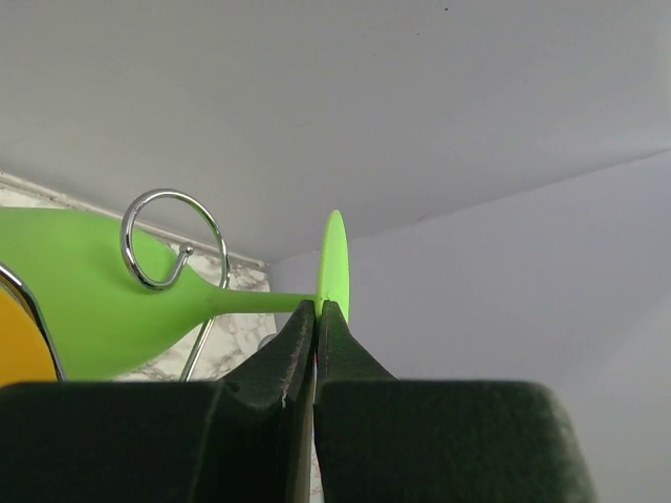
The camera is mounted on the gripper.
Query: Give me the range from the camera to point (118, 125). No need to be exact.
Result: roughly 42 cm
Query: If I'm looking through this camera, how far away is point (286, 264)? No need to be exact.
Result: roughly 105 cm
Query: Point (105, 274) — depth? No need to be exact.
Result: roughly 15 cm
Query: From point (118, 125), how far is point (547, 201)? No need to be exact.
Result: roughly 80 cm
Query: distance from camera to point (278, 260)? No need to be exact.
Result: roughly 106 cm
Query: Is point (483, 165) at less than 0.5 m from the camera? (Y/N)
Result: N
